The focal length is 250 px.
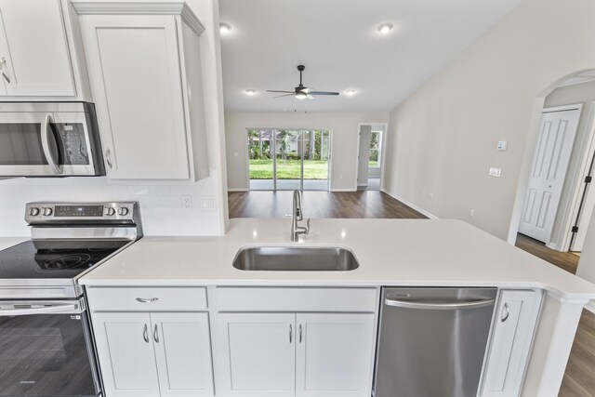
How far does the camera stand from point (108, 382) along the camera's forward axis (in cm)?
137

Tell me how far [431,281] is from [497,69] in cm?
381

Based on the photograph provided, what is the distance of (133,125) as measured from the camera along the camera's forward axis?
1347 millimetres

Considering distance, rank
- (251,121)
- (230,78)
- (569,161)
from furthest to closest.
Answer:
(251,121)
(230,78)
(569,161)

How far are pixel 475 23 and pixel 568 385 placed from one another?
4156 mm

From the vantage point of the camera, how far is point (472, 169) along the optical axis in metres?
4.00

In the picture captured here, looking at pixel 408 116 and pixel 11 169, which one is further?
pixel 408 116

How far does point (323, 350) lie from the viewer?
52.4 inches

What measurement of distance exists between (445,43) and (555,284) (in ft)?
13.6

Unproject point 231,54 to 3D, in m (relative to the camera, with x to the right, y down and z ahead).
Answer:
(-1.11, -2.40, 4.19)

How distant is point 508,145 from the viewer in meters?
3.35

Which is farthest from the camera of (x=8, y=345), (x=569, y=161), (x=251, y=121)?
(x=251, y=121)

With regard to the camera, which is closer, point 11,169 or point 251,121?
point 11,169

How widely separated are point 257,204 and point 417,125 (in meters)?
4.21

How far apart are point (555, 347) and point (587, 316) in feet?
6.03

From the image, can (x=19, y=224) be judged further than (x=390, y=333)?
Yes

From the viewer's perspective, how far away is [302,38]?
3746 mm

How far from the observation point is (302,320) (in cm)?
129

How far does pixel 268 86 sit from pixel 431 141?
3635mm

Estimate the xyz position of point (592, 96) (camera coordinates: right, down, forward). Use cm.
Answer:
(380, -131, 323)

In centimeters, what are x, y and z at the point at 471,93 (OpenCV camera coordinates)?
(276, -166, 398)

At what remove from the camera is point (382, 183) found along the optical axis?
26.5 feet

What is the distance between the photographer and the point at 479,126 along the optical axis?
3.84 meters
